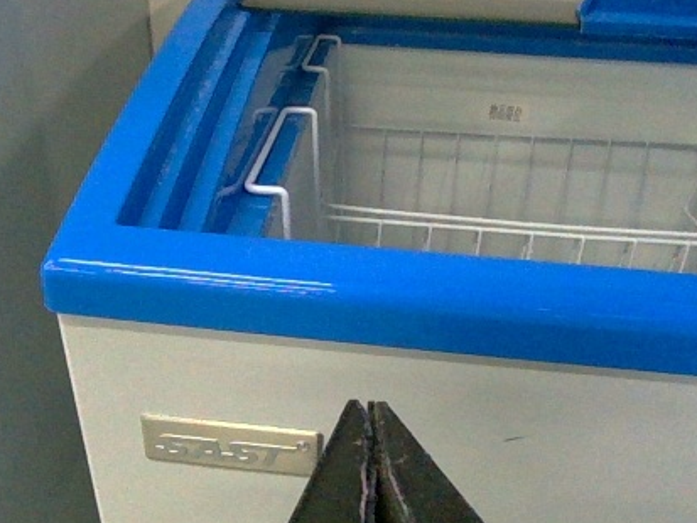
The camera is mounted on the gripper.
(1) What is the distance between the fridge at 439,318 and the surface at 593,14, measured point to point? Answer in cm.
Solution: The direct distance between the fridge at 439,318 and the surface at 593,14 works out to 25.5 centimeters.
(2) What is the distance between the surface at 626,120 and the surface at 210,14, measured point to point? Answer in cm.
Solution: The direct distance between the surface at 626,120 and the surface at 210,14 works out to 48.9 centimeters.
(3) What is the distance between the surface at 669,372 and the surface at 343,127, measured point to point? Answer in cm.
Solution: The direct distance between the surface at 669,372 and the surface at 343,127 works out to 54.4 centimeters.
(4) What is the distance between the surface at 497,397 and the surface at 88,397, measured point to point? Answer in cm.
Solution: The direct distance between the surface at 497,397 and the surface at 88,397 works out to 15.4 centimeters.
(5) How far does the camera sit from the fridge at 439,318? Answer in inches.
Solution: From where the picture was taken, the fridge at 439,318 is about 8.6 inches away.
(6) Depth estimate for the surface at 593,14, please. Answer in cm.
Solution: Relative to the camera, the surface at 593,14 sits at a depth of 38.9 centimeters.
